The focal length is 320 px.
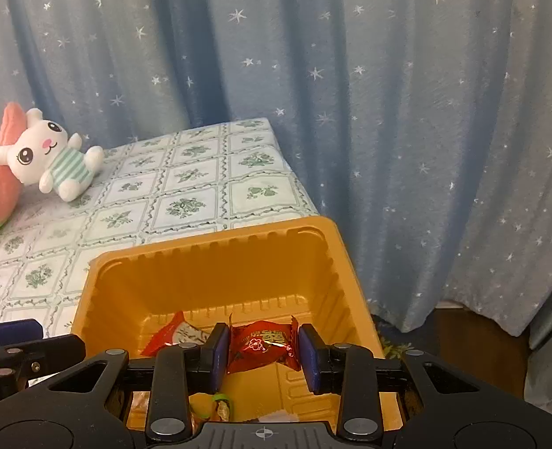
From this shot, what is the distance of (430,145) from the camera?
0.653 metres

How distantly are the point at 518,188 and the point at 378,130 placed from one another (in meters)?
0.477

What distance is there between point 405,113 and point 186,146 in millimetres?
455

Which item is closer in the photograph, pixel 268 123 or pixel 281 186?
pixel 281 186

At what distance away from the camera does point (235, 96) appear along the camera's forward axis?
26.96 inches

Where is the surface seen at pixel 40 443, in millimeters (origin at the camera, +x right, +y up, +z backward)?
(-44, -39, -39)

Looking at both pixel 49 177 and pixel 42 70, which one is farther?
pixel 42 70

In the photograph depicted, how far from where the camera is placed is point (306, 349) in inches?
4.44

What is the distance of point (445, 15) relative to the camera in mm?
466

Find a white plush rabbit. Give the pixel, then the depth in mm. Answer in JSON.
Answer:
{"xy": [49, 159], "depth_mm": 448}

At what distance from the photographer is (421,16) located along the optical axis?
49.6cm

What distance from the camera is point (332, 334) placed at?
9.25 inches

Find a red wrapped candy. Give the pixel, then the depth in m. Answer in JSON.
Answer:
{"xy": [263, 343], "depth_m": 0.132}

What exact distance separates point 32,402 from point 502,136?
0.937 m

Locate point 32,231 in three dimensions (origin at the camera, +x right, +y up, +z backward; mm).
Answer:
(-401, -3, -438)

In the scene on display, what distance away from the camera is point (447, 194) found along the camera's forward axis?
27.28 inches

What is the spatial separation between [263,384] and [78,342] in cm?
14.5

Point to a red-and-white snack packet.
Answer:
(172,336)

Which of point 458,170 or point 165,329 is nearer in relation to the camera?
point 165,329

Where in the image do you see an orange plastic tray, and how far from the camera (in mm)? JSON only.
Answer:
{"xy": [221, 239], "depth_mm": 276}

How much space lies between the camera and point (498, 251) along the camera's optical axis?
894 millimetres
